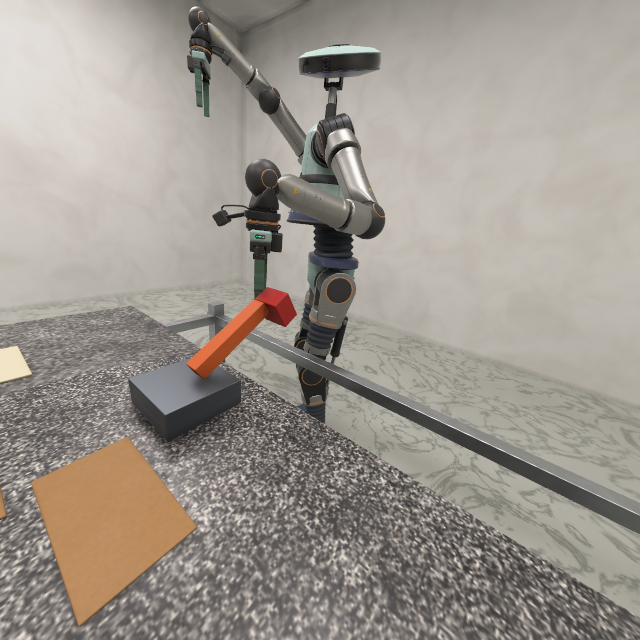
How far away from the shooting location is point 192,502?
31.8 cm

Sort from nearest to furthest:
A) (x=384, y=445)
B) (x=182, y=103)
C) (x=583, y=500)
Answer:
(x=583, y=500), (x=384, y=445), (x=182, y=103)

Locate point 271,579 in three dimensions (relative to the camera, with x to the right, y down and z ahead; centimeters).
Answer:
(-4.6, 24.8, 25.7)

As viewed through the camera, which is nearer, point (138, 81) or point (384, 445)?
point (384, 445)

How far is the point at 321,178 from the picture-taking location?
0.896 m

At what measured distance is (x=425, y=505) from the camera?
343 mm

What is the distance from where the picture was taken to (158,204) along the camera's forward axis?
3207 millimetres

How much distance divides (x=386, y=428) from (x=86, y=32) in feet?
13.429

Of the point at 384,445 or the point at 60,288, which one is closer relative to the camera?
the point at 384,445

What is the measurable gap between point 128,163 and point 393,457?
145.87 inches

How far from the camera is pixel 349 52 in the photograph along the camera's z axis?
2.670ft

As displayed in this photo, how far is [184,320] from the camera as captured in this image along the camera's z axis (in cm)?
100.3

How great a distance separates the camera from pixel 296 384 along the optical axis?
1834mm

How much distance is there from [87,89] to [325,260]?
10.710 ft

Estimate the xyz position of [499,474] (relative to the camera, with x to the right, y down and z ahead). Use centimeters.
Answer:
(86.1, 74.1, 129.2)

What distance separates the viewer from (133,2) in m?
2.570

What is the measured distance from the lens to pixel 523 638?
9.29 inches

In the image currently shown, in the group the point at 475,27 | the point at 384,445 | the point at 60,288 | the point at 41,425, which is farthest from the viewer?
the point at 60,288

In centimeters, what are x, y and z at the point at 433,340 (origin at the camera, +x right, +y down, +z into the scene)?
(116.2, 21.0, 275.7)

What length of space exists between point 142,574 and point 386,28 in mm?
3671

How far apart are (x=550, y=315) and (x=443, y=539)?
2.526 metres

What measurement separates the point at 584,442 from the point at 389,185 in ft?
8.189

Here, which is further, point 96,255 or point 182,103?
point 182,103
